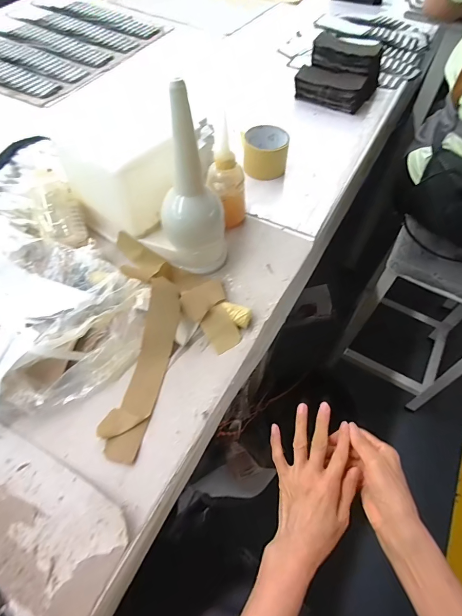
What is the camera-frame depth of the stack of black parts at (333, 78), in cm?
78.0
